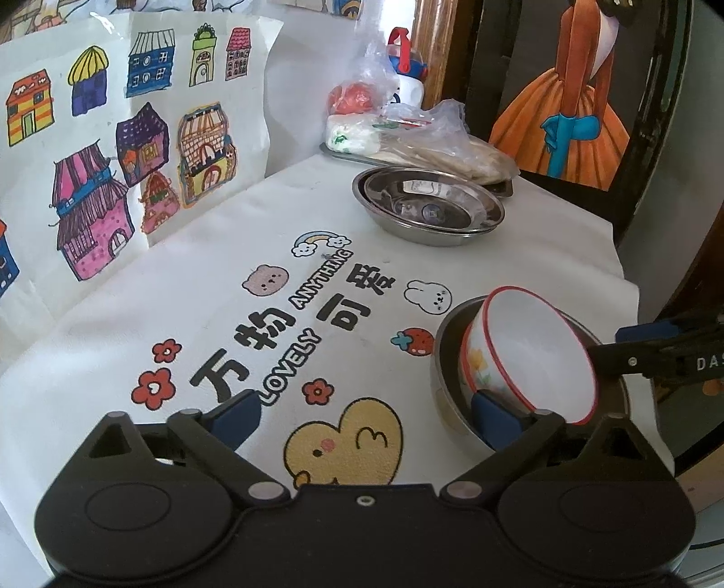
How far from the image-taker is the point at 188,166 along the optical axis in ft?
0.928

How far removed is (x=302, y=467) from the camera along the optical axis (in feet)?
0.535

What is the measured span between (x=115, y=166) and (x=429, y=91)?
1.829 ft

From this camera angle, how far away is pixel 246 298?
24.7cm

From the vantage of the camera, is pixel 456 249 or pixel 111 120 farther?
pixel 456 249

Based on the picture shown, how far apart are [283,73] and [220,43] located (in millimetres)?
127

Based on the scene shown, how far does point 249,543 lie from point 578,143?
1189 mm

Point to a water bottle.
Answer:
(410,68)

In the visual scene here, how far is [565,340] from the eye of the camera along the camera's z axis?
0.570ft

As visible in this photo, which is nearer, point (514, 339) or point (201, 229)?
point (514, 339)

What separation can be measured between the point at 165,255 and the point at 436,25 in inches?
23.33

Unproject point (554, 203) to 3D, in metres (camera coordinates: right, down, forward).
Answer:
(0.321, -0.184, 0.486)

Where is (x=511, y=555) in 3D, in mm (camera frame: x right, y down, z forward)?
(24, 39, 40)

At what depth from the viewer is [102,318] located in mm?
209

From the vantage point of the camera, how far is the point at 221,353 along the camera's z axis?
20.8cm

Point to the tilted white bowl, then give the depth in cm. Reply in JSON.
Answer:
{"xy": [534, 353], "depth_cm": 17.6}

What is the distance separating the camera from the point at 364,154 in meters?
0.467

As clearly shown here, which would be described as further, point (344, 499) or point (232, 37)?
point (232, 37)

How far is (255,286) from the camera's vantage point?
0.848 ft
